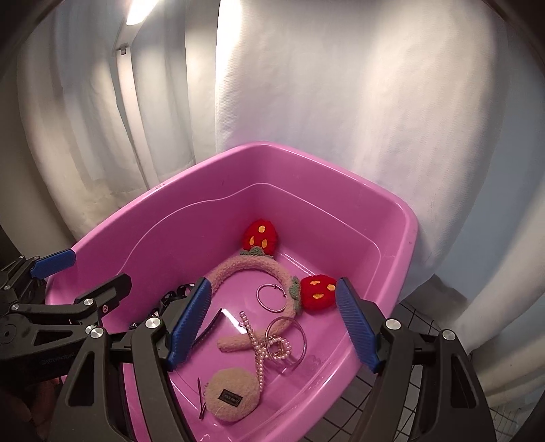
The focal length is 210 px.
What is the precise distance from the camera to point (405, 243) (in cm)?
16.0

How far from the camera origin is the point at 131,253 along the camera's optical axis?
21.2 cm

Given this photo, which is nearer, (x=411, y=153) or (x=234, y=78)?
(x=411, y=153)

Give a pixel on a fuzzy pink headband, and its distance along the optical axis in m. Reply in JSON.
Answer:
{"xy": [245, 267], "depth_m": 0.348}

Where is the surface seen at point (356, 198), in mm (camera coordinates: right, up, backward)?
(99, 40, -235)

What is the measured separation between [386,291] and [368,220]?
124 millimetres

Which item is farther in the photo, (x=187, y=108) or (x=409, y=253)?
(x=187, y=108)

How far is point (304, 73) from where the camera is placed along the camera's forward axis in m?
0.215

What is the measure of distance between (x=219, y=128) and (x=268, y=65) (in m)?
0.111

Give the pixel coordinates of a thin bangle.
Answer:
(305, 343)

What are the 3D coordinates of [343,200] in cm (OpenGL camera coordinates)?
(8.7, 3.9, -25.0)

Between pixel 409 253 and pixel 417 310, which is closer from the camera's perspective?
pixel 409 253

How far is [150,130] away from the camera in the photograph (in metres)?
0.356

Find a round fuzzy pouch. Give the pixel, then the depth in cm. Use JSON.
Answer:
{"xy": [232, 398], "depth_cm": 18.2}

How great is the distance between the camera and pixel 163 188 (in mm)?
215

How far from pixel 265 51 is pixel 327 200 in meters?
0.214

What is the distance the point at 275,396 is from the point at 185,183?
0.301 m

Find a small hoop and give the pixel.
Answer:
(258,296)

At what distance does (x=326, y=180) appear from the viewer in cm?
25.4

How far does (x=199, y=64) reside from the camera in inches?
10.84

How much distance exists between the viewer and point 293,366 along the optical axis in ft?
0.810
